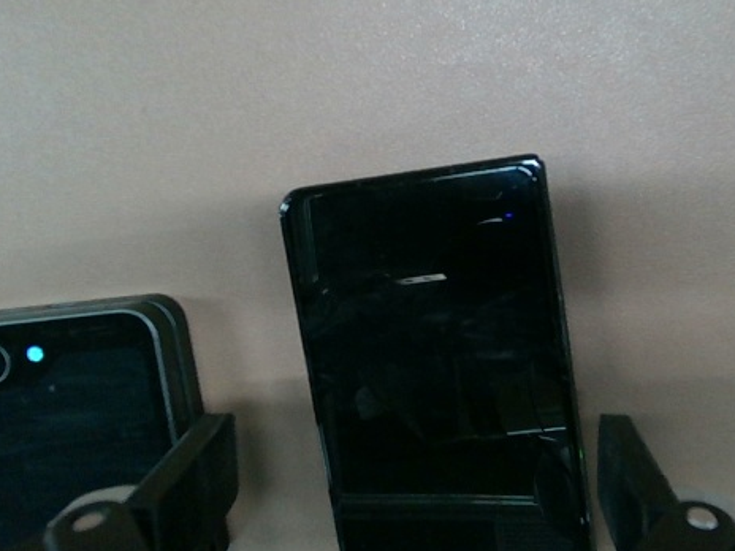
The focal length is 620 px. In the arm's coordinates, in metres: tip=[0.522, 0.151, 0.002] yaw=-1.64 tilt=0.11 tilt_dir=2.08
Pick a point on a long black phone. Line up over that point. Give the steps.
Long black phone: pixel (428, 349)
Spot straight below the gripper: (417, 428)
Error right in the picture: about 0.004 m
Error up in the picture: about 0.024 m
Picture right, in the arm's axes = (cos(yaw), sin(yaw)) = (cos(-1.64), sin(-1.64)) = (-0.069, -0.998)
Picture up, in the arm's axes = (-sin(yaw), cos(yaw)) = (0.998, -0.069)
Move = error right * picture right + error up * picture up = 0.004 * (-0.069, -0.998) + 0.024 * (0.998, -0.069) = (0.024, -0.006) m
New position = tip + move = (0.522, 0.151) + (0.024, -0.006) = (0.546, 0.145) m
Distance to move = sqrt(0.024^2 + (-0.006)^2) = 0.025 m
Lined up to begin with (within 0.02 m)? 0.025 >= 0.02, so no
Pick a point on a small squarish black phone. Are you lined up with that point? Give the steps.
Small squarish black phone: pixel (57, 404)
Spot straight below the gripper: (417, 428)
Error right in the picture: about -0.102 m
Error up in the picture: about 0.005 m
Picture right, in the arm's axes = (cos(yaw), sin(yaw)) = (cos(-1.64), sin(-1.64)) = (-0.069, -0.998)
Picture up, in the arm's axes = (-sin(yaw), cos(yaw)) = (0.998, -0.069)
Move = error right * picture right + error up * picture up = -0.102 * (-0.069, -0.998) + 0.005 * (0.998, -0.069) = (0.012, 0.101) m
New position = tip + move = (0.522, 0.151) + (0.012, 0.101) = (0.534, 0.252) m
Distance to move = sqrt(0.012^2 + 0.101^2) = 0.102 m
Lined up (within 0.02 m)? 0.102 >= 0.02, so no
